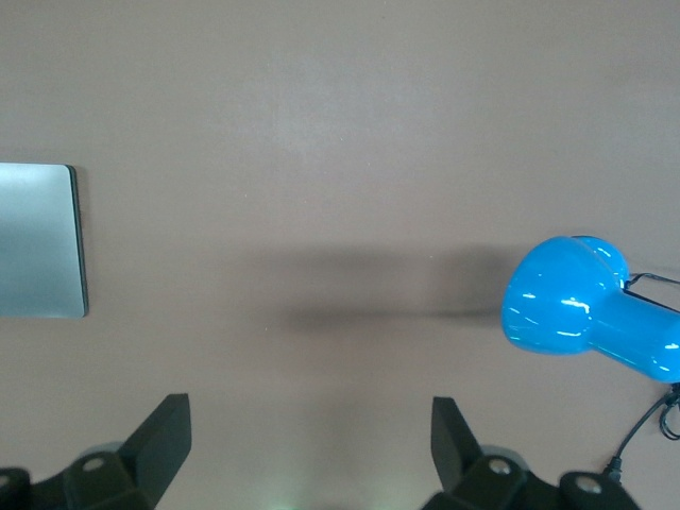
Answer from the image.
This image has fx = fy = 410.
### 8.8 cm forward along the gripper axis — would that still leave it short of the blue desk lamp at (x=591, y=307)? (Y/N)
Y.

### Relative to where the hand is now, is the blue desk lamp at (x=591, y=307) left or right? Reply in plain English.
Pretty sure it's right.

